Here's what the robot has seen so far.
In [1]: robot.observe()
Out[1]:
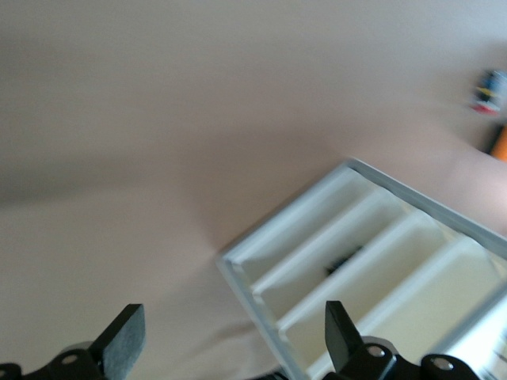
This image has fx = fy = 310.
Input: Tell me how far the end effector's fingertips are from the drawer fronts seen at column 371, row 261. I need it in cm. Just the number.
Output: 32.3
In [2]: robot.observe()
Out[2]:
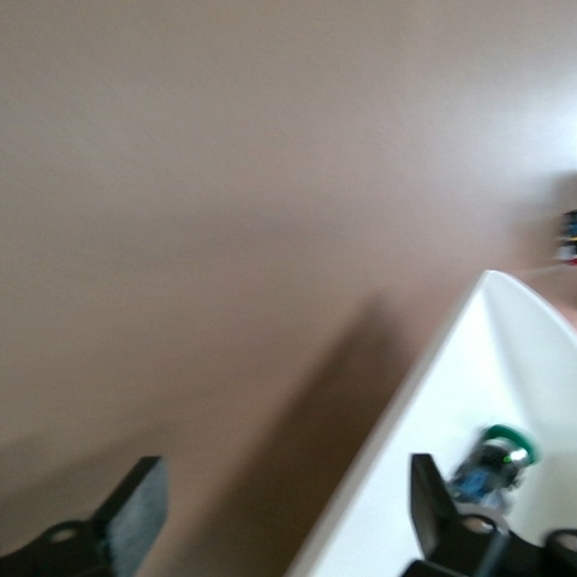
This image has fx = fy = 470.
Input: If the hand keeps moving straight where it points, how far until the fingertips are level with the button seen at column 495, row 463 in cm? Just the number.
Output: 17.6
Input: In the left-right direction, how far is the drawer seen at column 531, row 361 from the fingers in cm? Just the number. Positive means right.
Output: 18.7
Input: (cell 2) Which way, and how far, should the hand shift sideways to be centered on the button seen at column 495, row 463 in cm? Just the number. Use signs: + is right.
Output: 14.3
